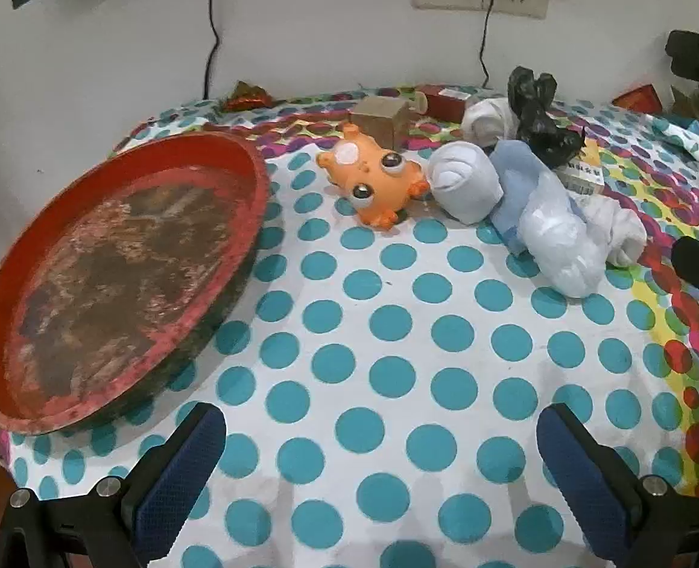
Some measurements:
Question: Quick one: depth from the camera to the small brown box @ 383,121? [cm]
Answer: 30.5 centimeters, roughly.

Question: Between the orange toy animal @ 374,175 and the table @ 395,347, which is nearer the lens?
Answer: the table

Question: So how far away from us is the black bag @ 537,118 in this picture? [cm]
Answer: It's 25.2 centimeters away.

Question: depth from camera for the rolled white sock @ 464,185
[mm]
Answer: Maybe 233 millimeters.

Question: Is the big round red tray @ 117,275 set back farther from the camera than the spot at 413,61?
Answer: no

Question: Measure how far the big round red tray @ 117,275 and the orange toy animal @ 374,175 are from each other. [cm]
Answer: 22.9 centimeters

